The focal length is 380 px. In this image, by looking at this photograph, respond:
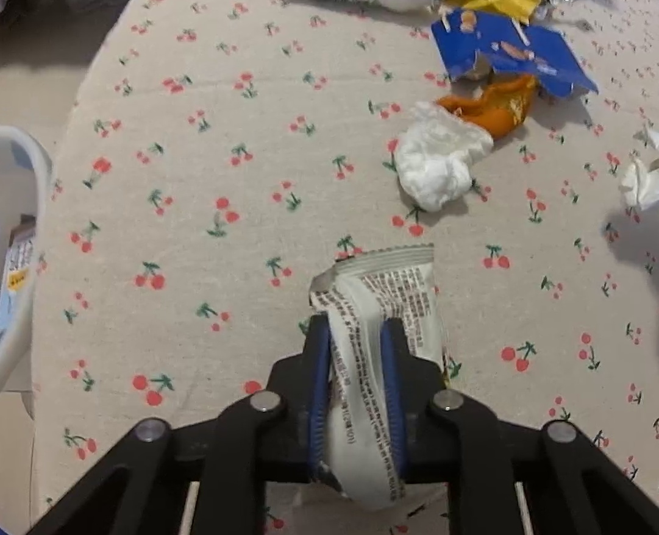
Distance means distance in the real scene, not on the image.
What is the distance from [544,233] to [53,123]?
2.532 feet

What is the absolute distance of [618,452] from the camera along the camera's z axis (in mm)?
128

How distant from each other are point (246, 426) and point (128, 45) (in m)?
0.242

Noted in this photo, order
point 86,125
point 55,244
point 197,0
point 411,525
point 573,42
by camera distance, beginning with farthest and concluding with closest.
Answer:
point 573,42 → point 197,0 → point 86,125 → point 55,244 → point 411,525

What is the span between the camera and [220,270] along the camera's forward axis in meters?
0.149

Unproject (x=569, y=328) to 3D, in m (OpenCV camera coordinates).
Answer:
(0.112, 0.031, 0.149)

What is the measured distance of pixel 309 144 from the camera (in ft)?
0.560

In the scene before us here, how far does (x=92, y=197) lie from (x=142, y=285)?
0.056 m

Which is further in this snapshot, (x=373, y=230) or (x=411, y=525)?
(x=373, y=230)

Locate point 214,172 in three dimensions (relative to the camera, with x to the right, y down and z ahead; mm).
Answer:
(-53, -43, 163)

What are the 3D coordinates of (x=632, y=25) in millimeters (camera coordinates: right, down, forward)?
(354, -278, 260)

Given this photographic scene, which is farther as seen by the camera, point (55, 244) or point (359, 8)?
point (359, 8)

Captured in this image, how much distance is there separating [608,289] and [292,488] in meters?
0.176

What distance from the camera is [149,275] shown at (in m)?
0.146

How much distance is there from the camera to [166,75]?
18.1cm

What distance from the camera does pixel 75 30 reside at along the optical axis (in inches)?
24.09

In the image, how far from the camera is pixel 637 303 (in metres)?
0.154

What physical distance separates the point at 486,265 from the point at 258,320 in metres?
0.100

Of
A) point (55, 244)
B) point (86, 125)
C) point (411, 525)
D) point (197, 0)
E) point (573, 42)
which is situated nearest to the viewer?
point (411, 525)

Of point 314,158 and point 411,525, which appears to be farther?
point 314,158

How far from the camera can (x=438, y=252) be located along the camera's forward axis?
15.7 centimetres

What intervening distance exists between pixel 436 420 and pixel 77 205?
0.584 feet

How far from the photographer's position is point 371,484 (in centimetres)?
9.3
